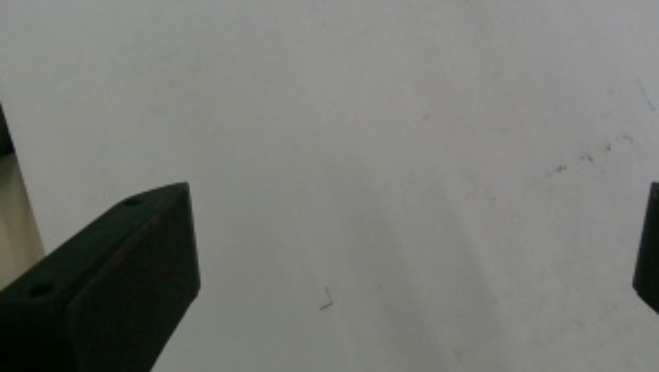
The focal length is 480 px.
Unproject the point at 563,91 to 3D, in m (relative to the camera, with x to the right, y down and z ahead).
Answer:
(0.089, -0.036, 0.174)

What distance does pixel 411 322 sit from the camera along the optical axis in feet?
0.57

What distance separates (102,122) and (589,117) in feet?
0.63

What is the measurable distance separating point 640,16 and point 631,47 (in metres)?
0.01

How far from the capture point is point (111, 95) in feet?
0.67

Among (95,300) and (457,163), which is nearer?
(95,300)

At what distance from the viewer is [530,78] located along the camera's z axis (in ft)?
0.58

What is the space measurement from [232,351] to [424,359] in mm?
71

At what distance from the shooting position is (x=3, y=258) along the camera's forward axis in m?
0.32

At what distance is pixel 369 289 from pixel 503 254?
0.05 meters

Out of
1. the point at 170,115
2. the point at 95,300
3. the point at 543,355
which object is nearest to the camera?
the point at 95,300

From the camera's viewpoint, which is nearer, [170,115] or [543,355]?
[543,355]

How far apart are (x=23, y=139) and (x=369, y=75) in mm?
146

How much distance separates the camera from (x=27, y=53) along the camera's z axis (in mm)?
213

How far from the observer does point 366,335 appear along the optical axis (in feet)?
0.57

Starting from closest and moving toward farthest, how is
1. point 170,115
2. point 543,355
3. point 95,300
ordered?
1. point 95,300
2. point 543,355
3. point 170,115

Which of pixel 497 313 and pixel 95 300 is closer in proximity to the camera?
pixel 95 300

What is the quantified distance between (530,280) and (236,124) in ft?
0.41

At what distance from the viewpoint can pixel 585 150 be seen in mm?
170

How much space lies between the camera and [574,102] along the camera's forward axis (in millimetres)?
172

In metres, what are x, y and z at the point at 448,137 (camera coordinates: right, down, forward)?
(0.045, -0.018, 0.179)

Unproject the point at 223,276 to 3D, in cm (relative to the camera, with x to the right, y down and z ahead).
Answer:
(-4.0, 3.4, 18.6)

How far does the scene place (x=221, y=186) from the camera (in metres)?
0.19
